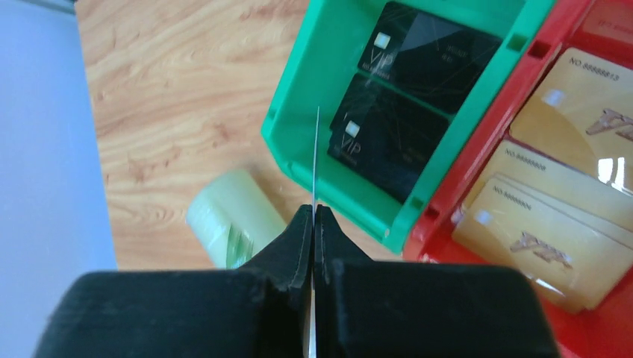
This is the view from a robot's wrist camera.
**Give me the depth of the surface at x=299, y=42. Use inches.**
around 8 inches

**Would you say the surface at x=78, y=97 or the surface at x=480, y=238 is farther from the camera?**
the surface at x=78, y=97

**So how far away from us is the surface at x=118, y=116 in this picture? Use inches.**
around 19 inches

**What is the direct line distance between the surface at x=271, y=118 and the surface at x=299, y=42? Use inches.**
around 2 inches

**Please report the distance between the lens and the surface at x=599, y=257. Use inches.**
around 8 inches

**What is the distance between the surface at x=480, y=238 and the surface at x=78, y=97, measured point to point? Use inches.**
around 25 inches

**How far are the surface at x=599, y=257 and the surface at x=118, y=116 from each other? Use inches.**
around 22 inches

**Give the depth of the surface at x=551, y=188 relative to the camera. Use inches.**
around 8 inches

